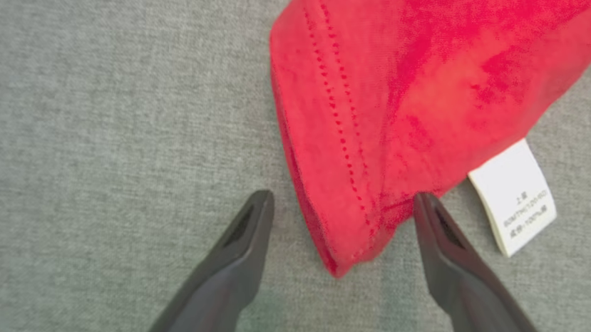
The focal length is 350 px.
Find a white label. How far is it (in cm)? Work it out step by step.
Position in the image: (514, 195)
Edge pixels: (495, 156), (533, 238)
Size in the image = sqrt((533 - 495)**2 + (238 - 156)**2) = 90 px
Physical size ~ 3.1 cm
Depth = focal length * physical size / size in the image = 350 * 3.1 / 90 = 12.1 cm
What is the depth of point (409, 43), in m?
0.12
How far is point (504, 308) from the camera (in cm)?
6.8
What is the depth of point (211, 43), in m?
0.11
